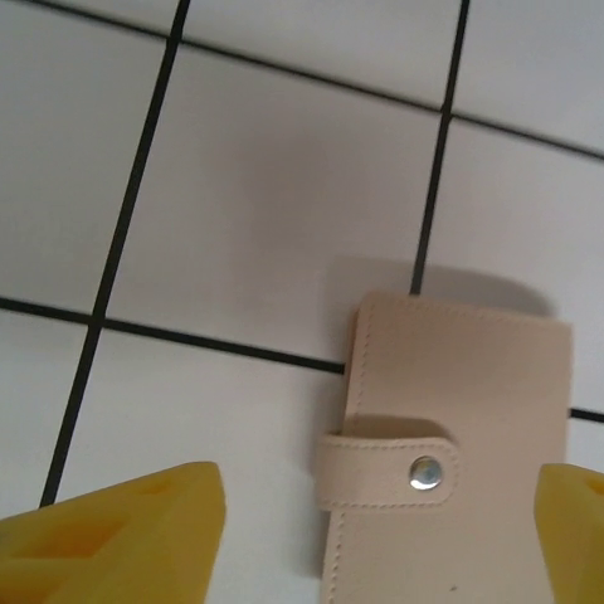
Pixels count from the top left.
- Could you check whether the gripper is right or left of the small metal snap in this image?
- left
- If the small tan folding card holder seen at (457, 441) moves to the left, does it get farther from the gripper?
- no
